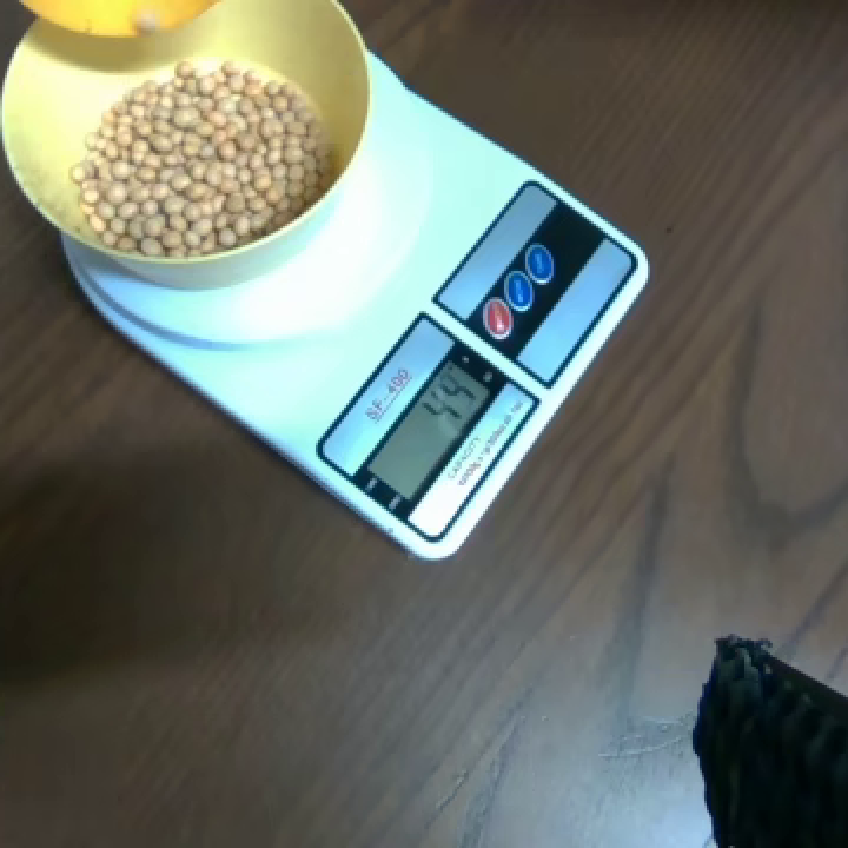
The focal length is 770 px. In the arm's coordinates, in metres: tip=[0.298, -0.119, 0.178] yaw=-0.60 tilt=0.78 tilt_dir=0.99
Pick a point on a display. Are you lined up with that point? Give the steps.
Display: pixel (451, 401)
Going straight down, the gripper lands at: (356, 685)
Offset right in the picture ≈ 0.034 m
Offset up in the picture ≈ 0.099 m
Picture right, in the arm's axes = (cos(yaw), sin(yaw)) = (cos(-0.60), sin(-0.60)) = (0.825, -0.565)
Picture up, in the arm's axes = (-sin(yaw), cos(yaw)) = (0.565, 0.825)
Move = offset right × picture right + offset up × picture up = 0.034 × (0.825, -0.565) + 0.099 × (0.565, 0.825) = (0.084, 0.062) m
New position = tip + move = (0.298, -0.119) + (0.084, 0.062) = (0.382, -0.057) m
Length of the move = √(0.084² + 0.062²) = 0.104 m
Lined up (within 0.02 m)? 0.104 ≥ 0.02, so no
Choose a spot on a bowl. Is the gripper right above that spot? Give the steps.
Bowl: pixel (288, 36)
Going straight down, the gripper lands at: (356, 685)
Offset right in the picture ≈ -0.025 m
Offset up in the picture ≈ 0.221 m
Picture right, in the arm's axes = (cos(yaw), sin(yaw)) = (cos(-0.60), sin(-0.60)) = (0.825, -0.565)
Picture up, in the arm's axes = (-sin(yaw), cos(yaw)) = (0.565, 0.825)
Move = offset right × picture right + offset up × picture up = -0.025 × (0.825, -0.565) + 0.221 × (0.565, 0.825) = (0.104, 0.196) m
New position = tip + move = (0.298, -0.119) + (0.104, 0.196) = (0.402, 0.077) m
Length of the move = √(0.104² + 0.196²) = 0.222 m
Lined up (within 0.02 m)? 0.222 ≥ 0.02, so no
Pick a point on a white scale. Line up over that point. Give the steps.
White scale: pixel (394, 354)
Going straight down, the gripper lands at: (356, 685)
Offset right in the picture ≈ 0.014 m
Offset up in the picture ≈ 0.116 m
Picture right, in the arm's axes = (cos(yaw), sin(yaw)) = (cos(-0.60), sin(-0.60)) = (0.825, -0.565)
Picture up, in the arm's axes = (-sin(yaw), cos(yaw)) = (0.565, 0.825)
Move = offset right × picture right + offset up × picture up = 0.014 × (0.825, -0.565) + 0.116 × (0.565, 0.825) = (0.077, 0.088) m
New position = tip + move = (0.298, -0.119) + (0.077, 0.088) = (0.375, -0.031) m
Length of the move = √(0.077² + 0.088²) = 0.117 m
Lined up already (within 0.02 m)? 0.117 ≥ 0.02, so no
